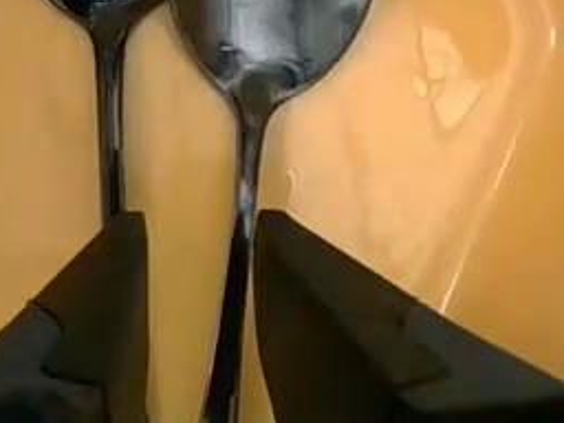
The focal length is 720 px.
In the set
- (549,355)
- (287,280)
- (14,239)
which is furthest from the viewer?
(14,239)

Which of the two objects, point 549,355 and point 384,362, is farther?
point 549,355

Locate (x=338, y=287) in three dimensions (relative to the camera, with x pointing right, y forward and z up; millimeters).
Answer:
(6, 85, -8)

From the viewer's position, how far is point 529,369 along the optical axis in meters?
0.073

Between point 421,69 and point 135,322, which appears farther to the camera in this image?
point 421,69

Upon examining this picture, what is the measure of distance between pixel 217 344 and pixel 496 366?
0.074 meters

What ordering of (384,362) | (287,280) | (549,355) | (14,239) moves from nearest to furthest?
(384,362)
(287,280)
(549,355)
(14,239)

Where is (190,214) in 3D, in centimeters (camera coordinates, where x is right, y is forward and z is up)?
(-1.8, 13.8, -0.1)

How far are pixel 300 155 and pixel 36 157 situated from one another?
2.03 inches

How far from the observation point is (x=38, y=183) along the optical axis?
0.136m

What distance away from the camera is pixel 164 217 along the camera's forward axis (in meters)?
0.137

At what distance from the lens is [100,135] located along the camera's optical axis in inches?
5.25

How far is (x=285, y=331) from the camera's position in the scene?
0.094 metres

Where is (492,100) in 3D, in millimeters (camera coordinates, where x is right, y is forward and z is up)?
(38, 145, 21)

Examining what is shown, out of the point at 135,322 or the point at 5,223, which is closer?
the point at 135,322

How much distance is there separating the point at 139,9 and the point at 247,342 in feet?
0.215

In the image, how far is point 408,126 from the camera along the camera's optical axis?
143mm

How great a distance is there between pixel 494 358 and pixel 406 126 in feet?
0.249

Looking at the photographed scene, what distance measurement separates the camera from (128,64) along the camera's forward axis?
0.442 ft

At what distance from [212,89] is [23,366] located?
86 millimetres

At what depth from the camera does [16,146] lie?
13.5 centimetres

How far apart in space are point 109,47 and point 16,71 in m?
0.022

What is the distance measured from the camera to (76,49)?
0.135 m
